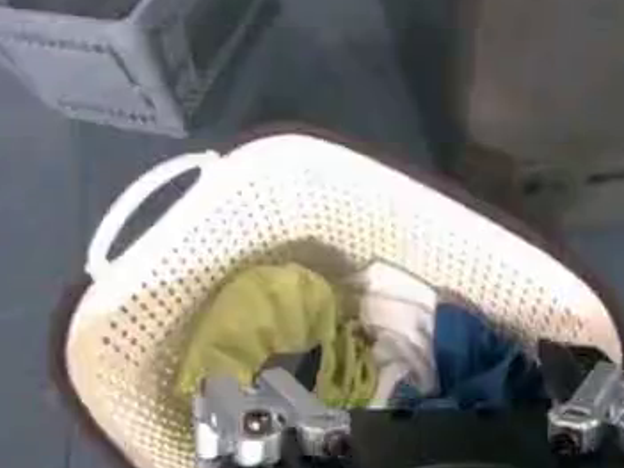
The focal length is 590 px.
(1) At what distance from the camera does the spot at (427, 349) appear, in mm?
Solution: Roughly 519 millimeters from the viewpoint.
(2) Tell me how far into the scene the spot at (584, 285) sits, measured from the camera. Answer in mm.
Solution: That's 380 millimeters.
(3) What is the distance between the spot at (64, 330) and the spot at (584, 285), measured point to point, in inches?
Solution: Approximately 14.9 inches.
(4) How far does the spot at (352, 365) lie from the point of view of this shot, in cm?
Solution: Roughly 52.6 centimeters from the viewpoint.
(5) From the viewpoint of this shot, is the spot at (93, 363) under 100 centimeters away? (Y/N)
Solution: Y
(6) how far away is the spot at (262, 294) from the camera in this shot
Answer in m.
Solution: The camera is 0.547 meters from the spot at (262, 294).
